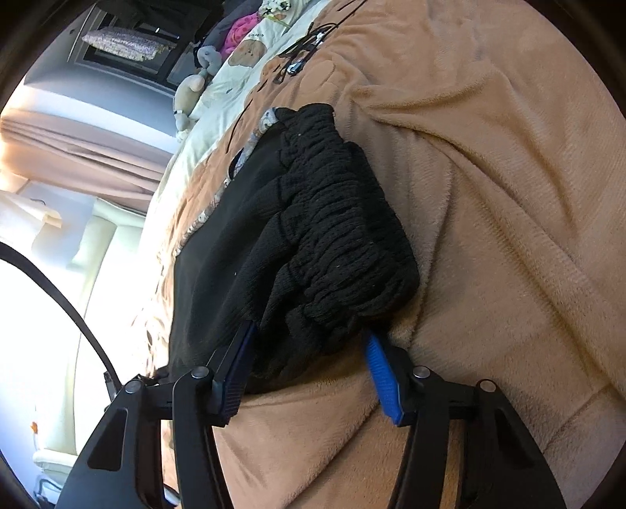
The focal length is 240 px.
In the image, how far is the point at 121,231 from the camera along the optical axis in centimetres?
121.2

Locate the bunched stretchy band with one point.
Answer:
(344, 235)

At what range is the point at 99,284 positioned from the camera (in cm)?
96.5

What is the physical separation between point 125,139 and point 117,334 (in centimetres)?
105.4

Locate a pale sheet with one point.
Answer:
[229, 71]

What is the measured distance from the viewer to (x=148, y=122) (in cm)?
98.2

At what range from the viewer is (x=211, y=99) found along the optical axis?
898 millimetres

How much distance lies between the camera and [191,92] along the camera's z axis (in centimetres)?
90.2

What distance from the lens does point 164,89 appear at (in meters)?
1.159

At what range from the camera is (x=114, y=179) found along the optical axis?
1045 mm

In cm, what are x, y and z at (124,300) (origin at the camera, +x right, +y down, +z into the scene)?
(-98.1, 18.1, 101.7)

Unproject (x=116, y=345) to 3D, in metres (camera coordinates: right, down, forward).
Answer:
(-0.924, 0.374, 0.856)

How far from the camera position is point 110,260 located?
42.41 inches
